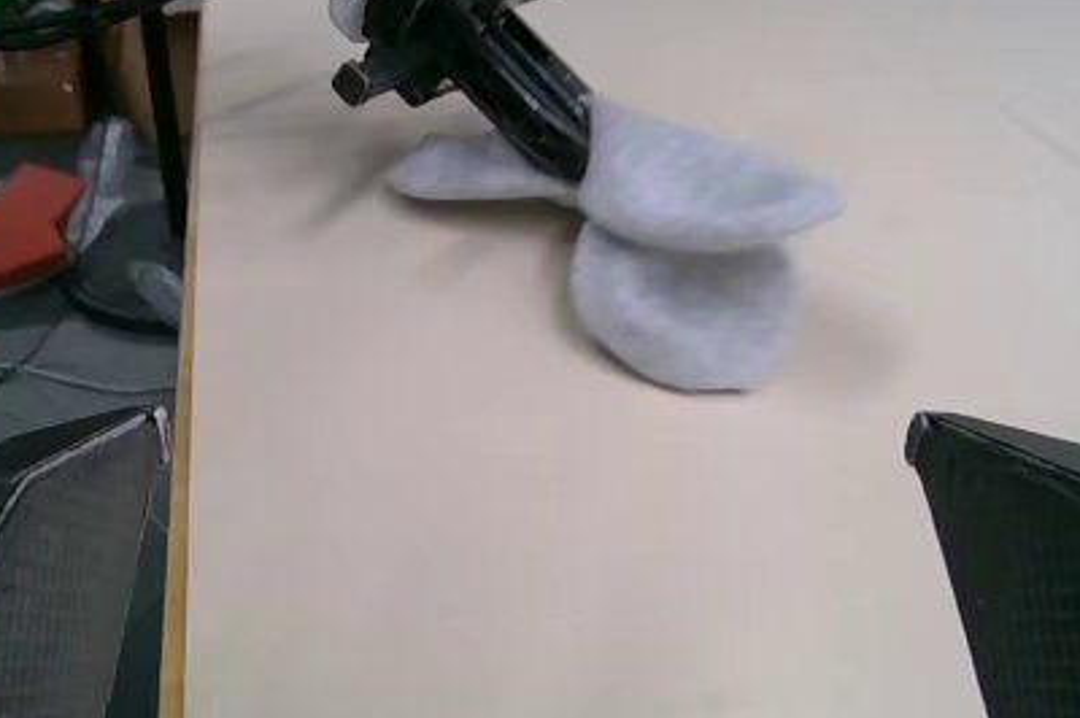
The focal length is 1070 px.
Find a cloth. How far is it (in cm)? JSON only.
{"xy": [681, 271], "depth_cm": 33.5}
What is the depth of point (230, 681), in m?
0.22
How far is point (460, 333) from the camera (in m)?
0.32
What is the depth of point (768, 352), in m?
0.31
